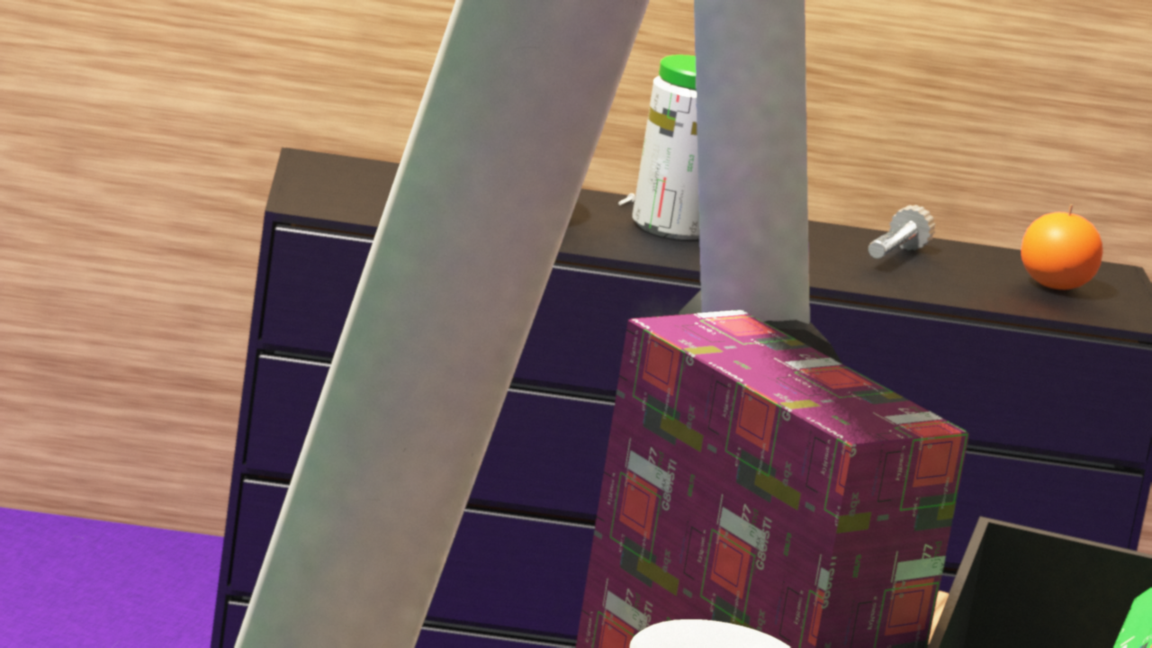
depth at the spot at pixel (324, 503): 1.08 m
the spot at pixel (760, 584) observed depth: 1.45 m
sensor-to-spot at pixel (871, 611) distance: 1.43 m
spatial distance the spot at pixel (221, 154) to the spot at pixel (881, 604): 2.28 m
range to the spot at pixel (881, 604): 1.43 m
